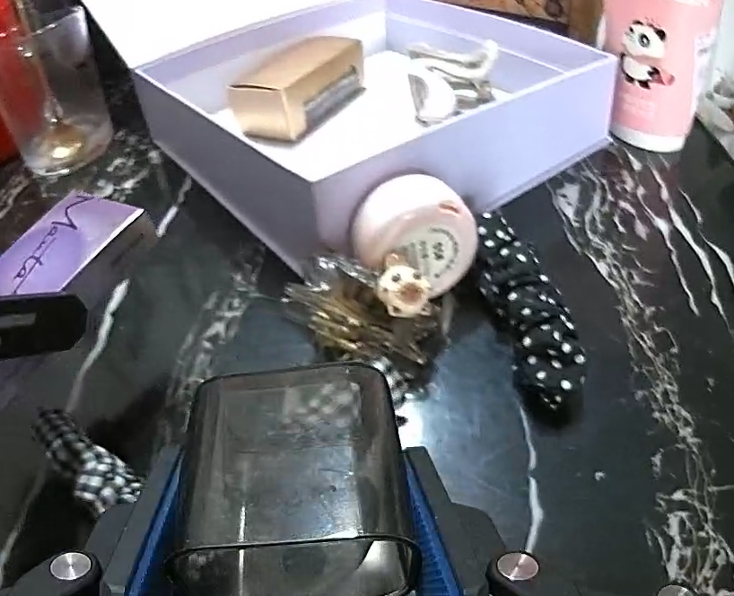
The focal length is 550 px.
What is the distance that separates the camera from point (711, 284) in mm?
228

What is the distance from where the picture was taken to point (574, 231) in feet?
0.853

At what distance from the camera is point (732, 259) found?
0.240 meters

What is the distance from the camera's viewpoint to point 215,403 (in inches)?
4.18

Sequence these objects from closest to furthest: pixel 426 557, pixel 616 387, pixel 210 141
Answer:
pixel 426 557 < pixel 616 387 < pixel 210 141

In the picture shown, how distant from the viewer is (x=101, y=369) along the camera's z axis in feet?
0.708

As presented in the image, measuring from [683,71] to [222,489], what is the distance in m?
0.323

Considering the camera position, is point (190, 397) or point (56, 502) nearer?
point (56, 502)

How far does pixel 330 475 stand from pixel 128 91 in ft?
1.569

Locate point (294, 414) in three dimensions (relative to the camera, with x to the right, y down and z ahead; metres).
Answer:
(-0.014, 0.022, 0.104)

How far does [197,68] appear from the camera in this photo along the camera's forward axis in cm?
35.3

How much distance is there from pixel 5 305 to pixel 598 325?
0.706 feet

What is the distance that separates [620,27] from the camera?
275mm

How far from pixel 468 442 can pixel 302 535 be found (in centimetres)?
11.0

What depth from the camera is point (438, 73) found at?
323 mm

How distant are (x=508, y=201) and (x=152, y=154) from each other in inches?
9.35

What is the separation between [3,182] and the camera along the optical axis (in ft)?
1.171

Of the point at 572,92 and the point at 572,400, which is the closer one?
the point at 572,400

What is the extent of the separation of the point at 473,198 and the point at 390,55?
0.773ft

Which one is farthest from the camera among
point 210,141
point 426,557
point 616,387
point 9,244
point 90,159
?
point 90,159

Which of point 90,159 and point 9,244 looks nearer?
point 9,244

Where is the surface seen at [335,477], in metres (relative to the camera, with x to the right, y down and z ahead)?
(-0.005, 0.031, 0.093)

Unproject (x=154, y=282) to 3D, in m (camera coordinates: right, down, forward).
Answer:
(-0.103, -0.008, 0.255)
